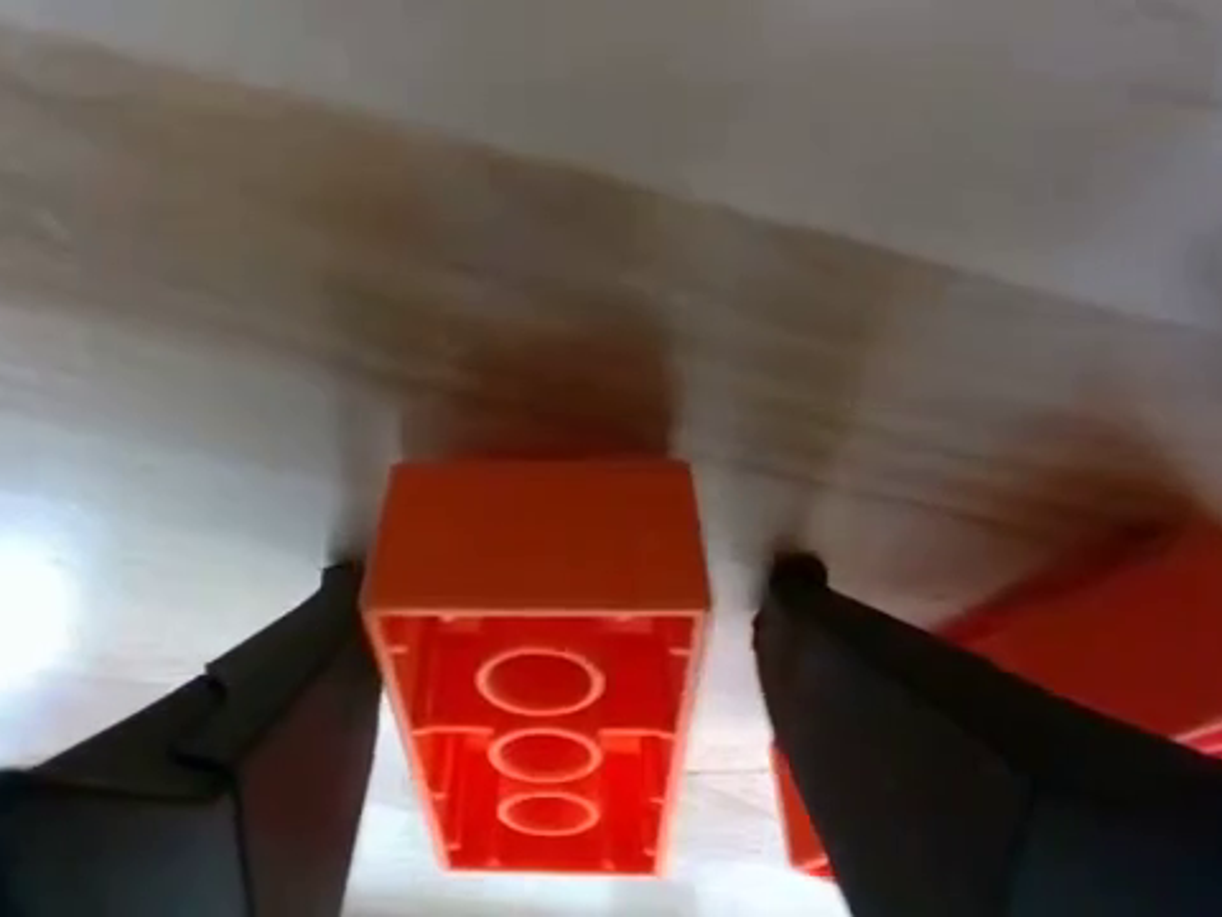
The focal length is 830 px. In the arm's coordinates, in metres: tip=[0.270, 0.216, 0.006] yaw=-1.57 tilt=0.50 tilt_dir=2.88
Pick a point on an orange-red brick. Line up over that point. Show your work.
Orange-red brick: pixel (538, 668)
Going straight down, the gripper lands at: (567, 609)
Error right in the image ≈ -0.002 m
Error up in the image ≈ 0.014 m (measured in the arm's xy plane; from this camera angle, the point appears below the landing spot)
Image right, in the arm's axes = (cos(yaw), sin(yaw)) = (cos(-1.57), sin(-1.57)) = (0.001, -1.000)
Image up, in the arm's axes = (-sin(yaw), cos(yaw)) = (1.000, 0.001)
Move = error right * image right + error up * image up = -0.002 * (0.001, -1.000) + 0.014 * (1.000, 0.001) = (0.014, 0.002) m
New position = tip + move = (0.270, 0.216) + (0.014, 0.002) = (0.284, 0.218) m
Length of the move = sqrt(0.014^2 + 0.002^2) = 0.014 m
Lined up already (within 0.02 m)? 0.014 < 0.02, so yes
